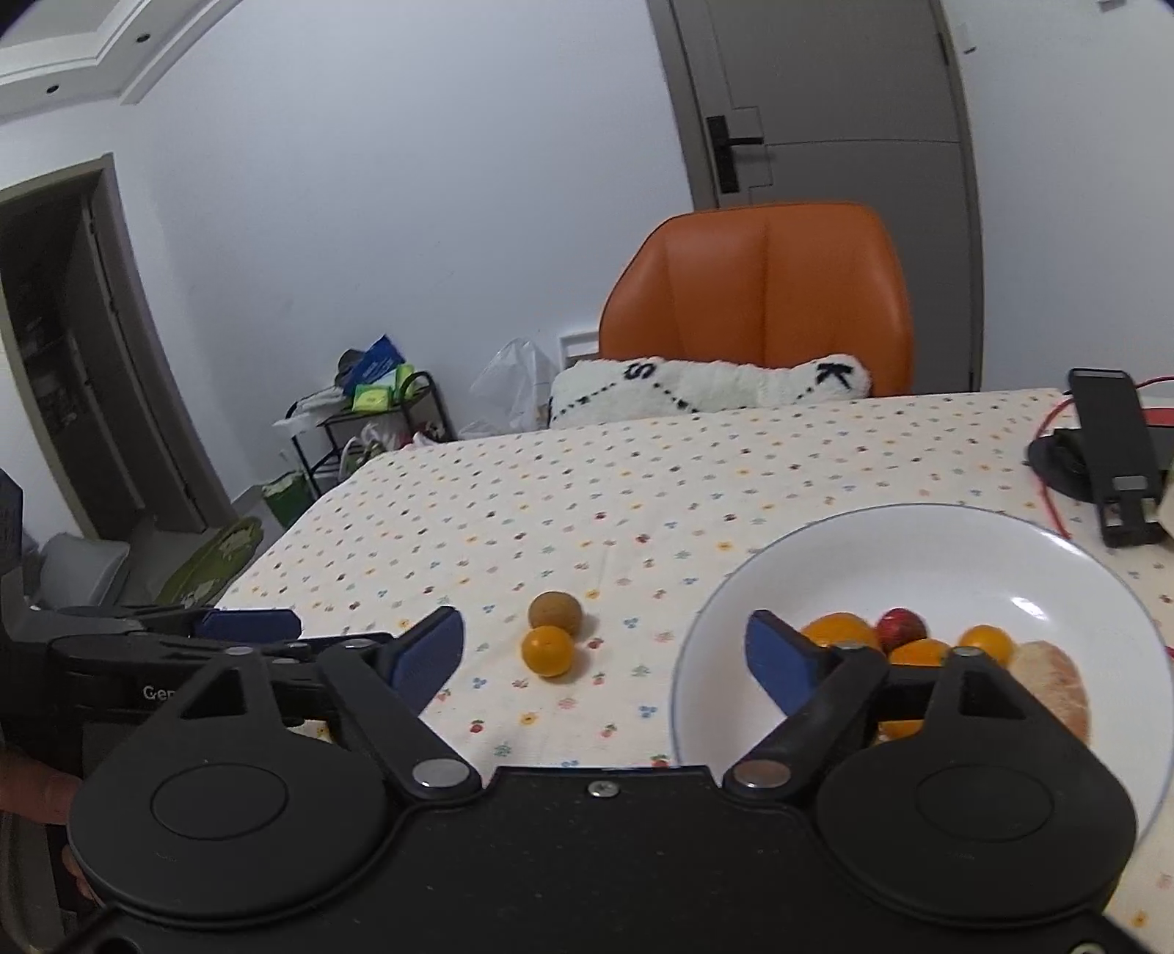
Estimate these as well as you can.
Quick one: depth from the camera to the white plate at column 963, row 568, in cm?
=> 21.9 centimetres
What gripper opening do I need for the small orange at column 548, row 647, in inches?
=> 1.0 inches
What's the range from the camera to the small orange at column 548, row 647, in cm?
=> 24.8 centimetres
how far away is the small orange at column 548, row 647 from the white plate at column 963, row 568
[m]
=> 0.203 metres
